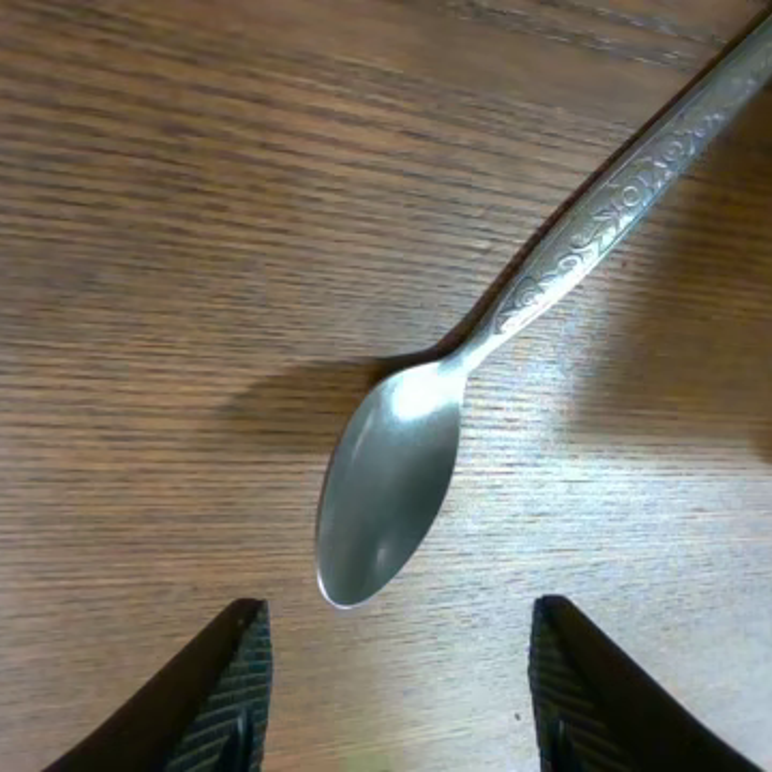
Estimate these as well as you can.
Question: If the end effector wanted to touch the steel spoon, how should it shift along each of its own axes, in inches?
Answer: left by 0.1, then up by 0.1, then forward by 1.5

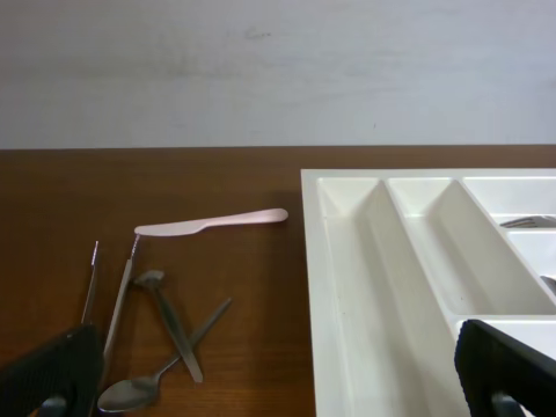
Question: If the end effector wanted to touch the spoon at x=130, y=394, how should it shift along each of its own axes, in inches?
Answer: left by 4.1, then down by 6.2, then forward by 4.1

